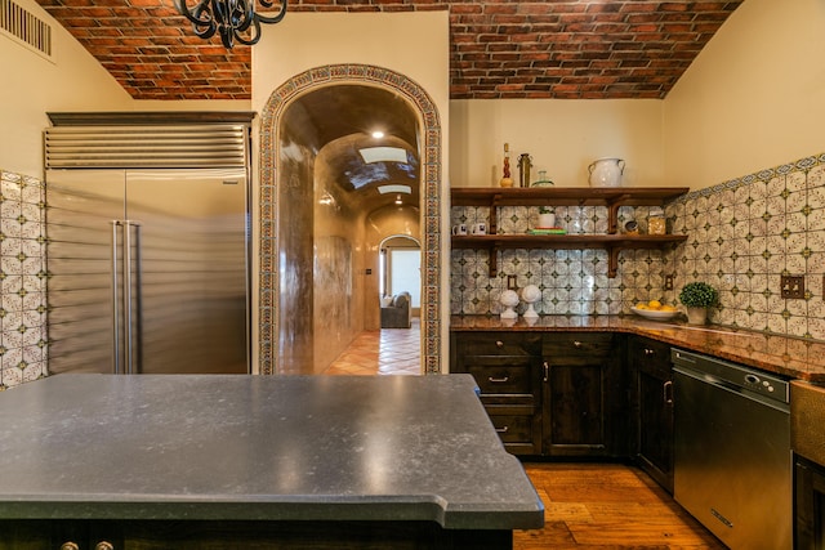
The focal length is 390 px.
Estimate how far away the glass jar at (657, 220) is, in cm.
296.7
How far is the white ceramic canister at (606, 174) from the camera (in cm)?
301.4
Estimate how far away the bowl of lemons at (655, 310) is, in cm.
283.0
